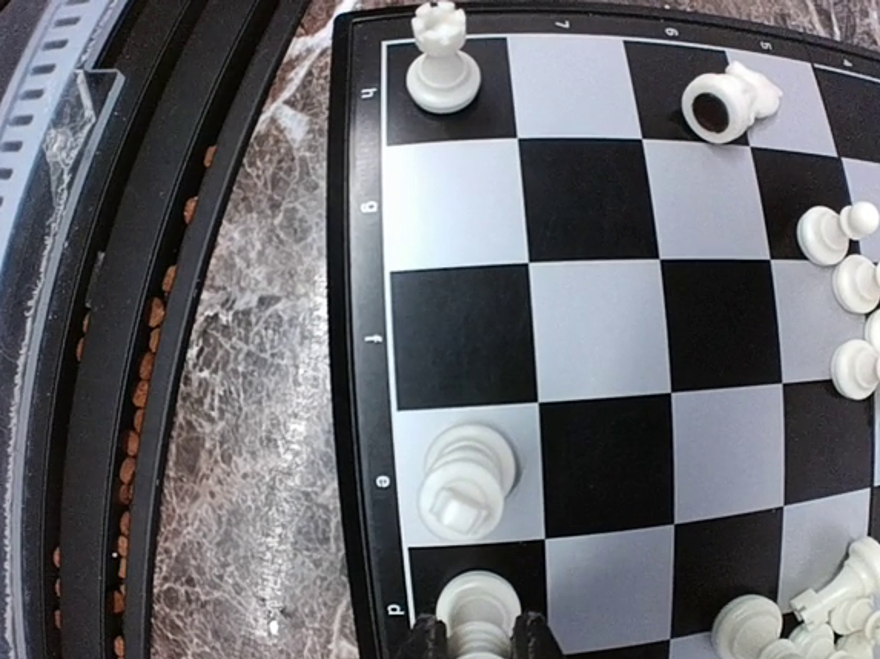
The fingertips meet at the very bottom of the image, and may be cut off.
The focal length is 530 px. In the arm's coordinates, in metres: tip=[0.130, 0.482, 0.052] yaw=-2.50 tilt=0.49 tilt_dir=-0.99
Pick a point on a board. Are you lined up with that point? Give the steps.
Board: pixel (578, 277)
Going straight down, the gripper lands at: (477, 606)
Gap right in the image: about 0.024 m
Gap up in the image: about 0.074 m
Image right, in the arm's axes = (cos(yaw), sin(yaw)) = (cos(-2.50), sin(-2.50)) = (-0.801, -0.598)
Image up, in the arm's axes = (-sin(yaw), cos(yaw)) = (0.598, -0.801)
Move = gap right * image right + gap up * image up = 0.024 * (-0.801, -0.598) + 0.074 * (0.598, -0.801) = (0.025, -0.074) m
Goal = tip + move = (0.130, 0.482) + (0.025, -0.074) = (0.155, 0.408) m
Length of the move = sqrt(0.025^2 + (-0.074)^2) = 0.078 m
Lined up (within 0.02 m)? 0.078 >= 0.02, so no
